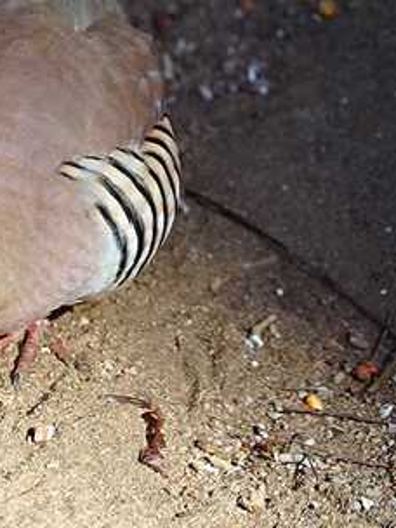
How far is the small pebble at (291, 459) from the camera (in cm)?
379.5
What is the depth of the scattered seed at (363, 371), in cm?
418.0
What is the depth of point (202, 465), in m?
3.736
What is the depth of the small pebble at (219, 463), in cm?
375.4
